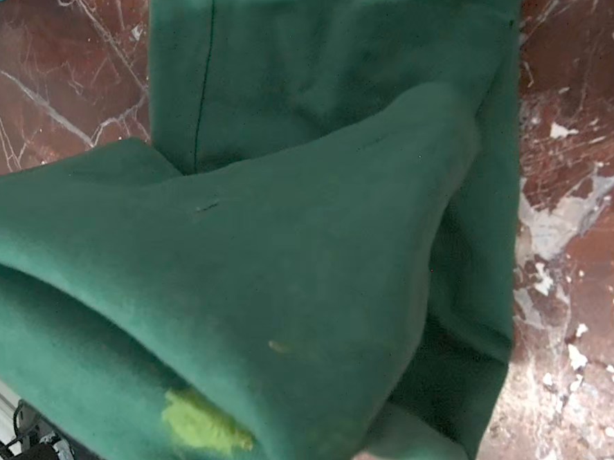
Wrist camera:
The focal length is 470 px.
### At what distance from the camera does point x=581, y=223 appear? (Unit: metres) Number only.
0.189

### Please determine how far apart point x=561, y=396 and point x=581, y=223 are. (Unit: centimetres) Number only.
7.0

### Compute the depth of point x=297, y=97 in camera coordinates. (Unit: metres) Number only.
0.239

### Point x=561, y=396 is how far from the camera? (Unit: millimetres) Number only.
204

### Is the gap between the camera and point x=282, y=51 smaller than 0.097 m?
No

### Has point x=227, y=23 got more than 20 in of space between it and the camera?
No

